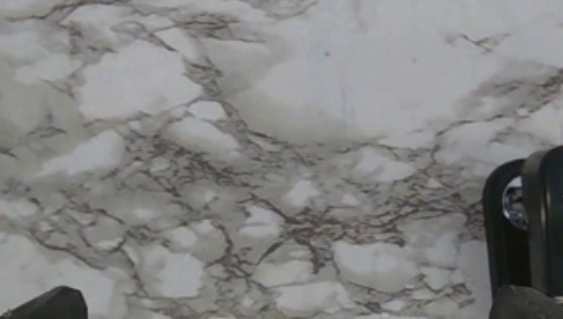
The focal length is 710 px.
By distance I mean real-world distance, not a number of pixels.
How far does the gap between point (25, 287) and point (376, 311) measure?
6.29 inches

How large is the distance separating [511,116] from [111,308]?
0.214 m

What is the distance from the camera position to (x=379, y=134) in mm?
345

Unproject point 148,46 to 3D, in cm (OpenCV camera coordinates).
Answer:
(-6.5, -5.5, 35.9)

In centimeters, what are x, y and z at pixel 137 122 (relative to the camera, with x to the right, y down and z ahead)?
(-6.8, -1.7, 34.6)

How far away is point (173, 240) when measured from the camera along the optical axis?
12.93 inches

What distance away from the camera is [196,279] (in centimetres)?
32.3

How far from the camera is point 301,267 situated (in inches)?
12.78

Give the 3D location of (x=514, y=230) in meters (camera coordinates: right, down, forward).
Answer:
(0.106, 0.032, 0.312)

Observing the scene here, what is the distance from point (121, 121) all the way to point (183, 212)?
2.16 inches

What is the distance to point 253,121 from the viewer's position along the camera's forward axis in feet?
1.139

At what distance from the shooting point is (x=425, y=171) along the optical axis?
339 mm

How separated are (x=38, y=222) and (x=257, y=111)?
0.377ft

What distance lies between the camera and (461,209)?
33.4 centimetres

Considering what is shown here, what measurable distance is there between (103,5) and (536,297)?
291 mm

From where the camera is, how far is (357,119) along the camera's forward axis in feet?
1.140

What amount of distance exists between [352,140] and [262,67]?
0.058m

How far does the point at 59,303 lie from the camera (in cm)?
13.6
